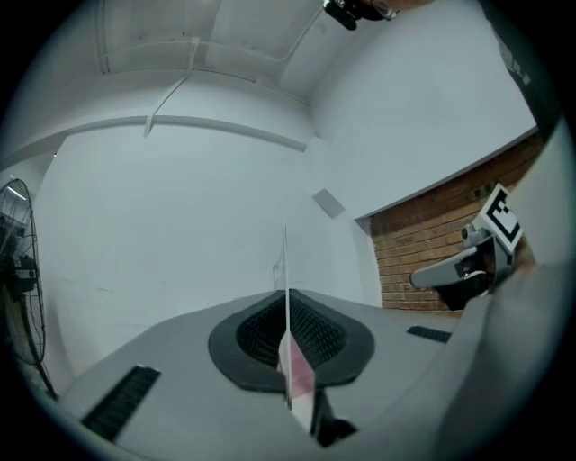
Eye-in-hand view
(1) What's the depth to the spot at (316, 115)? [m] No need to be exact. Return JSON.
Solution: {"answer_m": 1.21}
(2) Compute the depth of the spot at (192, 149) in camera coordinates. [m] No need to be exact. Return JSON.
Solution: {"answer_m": 0.66}
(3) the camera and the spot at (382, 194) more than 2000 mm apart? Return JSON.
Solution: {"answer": false}
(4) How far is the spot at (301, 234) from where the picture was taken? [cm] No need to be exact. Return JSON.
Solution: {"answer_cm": 83}
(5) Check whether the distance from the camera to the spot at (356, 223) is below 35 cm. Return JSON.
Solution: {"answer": false}
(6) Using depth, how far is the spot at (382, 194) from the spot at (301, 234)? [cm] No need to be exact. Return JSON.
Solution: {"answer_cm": 54}
